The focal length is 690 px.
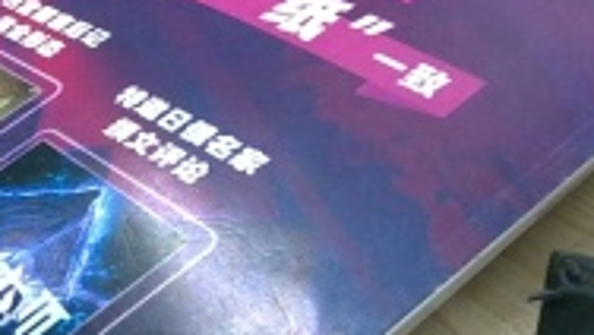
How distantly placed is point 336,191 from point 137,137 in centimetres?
3.1

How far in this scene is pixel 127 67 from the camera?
11.3 cm

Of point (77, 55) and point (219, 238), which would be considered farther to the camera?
point (77, 55)

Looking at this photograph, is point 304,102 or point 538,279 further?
point 538,279

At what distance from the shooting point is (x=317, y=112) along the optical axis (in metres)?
0.101

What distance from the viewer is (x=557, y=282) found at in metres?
0.088

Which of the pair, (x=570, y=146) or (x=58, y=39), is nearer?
(x=570, y=146)

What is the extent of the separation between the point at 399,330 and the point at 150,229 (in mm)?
34

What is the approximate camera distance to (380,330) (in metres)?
0.081

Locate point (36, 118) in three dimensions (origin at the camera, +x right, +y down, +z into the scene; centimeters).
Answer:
(-4.2, -0.8, 10.7)

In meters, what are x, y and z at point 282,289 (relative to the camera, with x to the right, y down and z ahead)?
(-0.002, 0.015, 0.084)

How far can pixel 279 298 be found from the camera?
0.272 feet

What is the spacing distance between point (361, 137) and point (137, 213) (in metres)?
0.032

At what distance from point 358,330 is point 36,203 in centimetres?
4.8

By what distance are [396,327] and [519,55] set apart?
0.045 metres

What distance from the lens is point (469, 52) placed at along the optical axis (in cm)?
10.6

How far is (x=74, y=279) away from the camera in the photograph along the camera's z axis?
86 mm

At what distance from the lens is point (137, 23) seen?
0.123 m

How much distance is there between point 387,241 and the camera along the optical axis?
87 mm

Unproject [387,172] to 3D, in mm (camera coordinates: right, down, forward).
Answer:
(11, 1, 94)

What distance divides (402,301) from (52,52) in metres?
0.078
